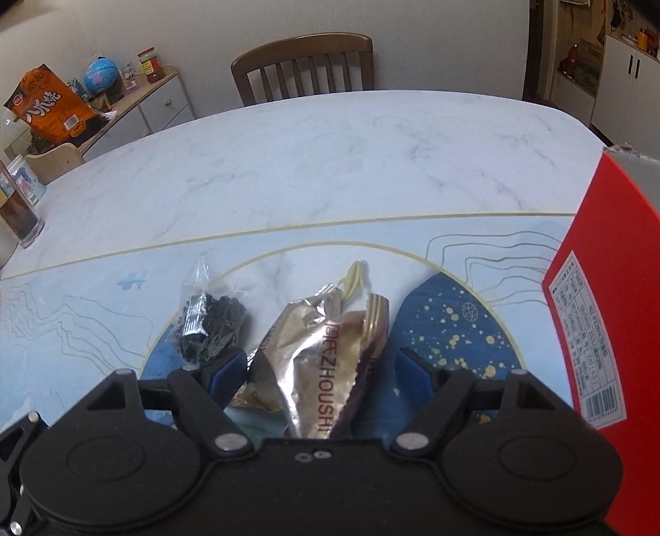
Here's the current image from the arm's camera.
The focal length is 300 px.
- Using depth, how far is the spot at column 518, row 345 from the spot at column 578, row 255, in cm? A rough figure will do.
- 6 centimetres.
- Using depth, how far is the spot at column 369, row 354 from the spot at column 97, row 306, in cm? A rough figure will do.
- 25 centimetres.
- Using depth, how far is the spot at column 203, row 348 from the spot at column 149, row 353, in cm? A rough figure will do.
- 7 centimetres.
- depth of the spot at column 97, row 306
Report lengths in cm. A rough figure will do.
- 23 centimetres.
- From the camera, how far is the spot at column 230, row 158, in cm? A rough figure will do.
- 33 centimetres.
- Camera distance of the spot at column 149, row 353, in cm? A rough figure will do.
- 19 centimetres.
